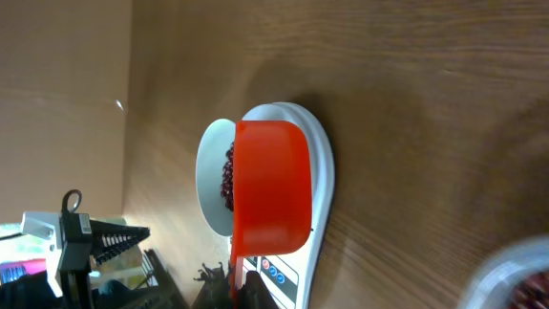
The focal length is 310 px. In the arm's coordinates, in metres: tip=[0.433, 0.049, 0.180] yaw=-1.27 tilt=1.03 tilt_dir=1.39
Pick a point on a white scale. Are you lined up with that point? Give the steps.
White scale: at (286, 271)
Spot straight below the gripper: (482, 223)
Offset right in the image ≈ -0.169 m
Offset up in the image ≈ -0.076 m
Image right, in the arm's axes = (cos(yaw), sin(yaw)) = (cos(-1.27), sin(-1.27)) = (0.296, -0.955)
Image up, in the arm's axes = (-sin(yaw), cos(yaw)) = (0.955, 0.296)
Move = offset right * image right + offset up * image up = -0.169 * (0.296, -0.955) + (-0.076) * (0.955, 0.296) = (-0.123, 0.139) m
Goal = tip + move = (0.433, 0.049) + (-0.123, 0.139) = (0.310, 0.188) m
Distance to move = sqrt((-0.123)^2 + 0.139^2) = 0.186 m
Lined up (within 0.02 m)? 0.186 >= 0.02, so no
